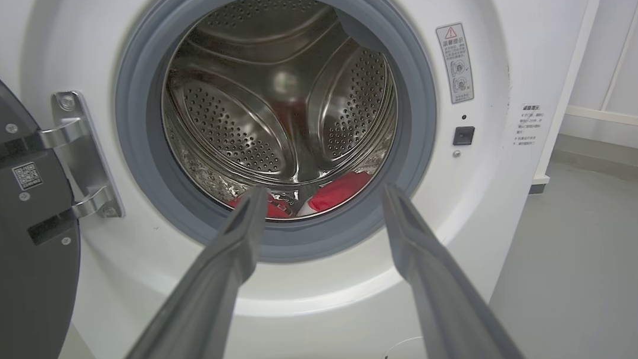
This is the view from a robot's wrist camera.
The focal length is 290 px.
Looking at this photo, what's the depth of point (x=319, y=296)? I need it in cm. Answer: ~43.2 centimeters
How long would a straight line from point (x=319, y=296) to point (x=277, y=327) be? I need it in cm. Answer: ~7.7 centimeters
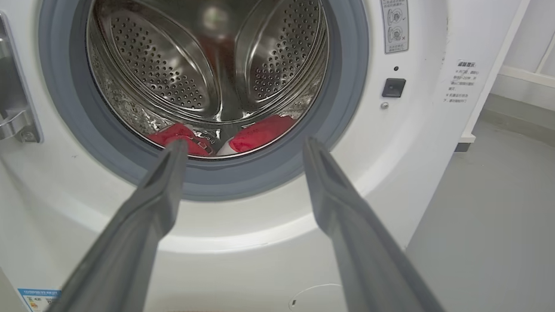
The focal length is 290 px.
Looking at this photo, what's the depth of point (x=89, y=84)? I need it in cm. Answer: ~32.2 centimeters
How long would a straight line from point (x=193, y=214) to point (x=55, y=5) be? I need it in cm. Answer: ~29.3 centimeters
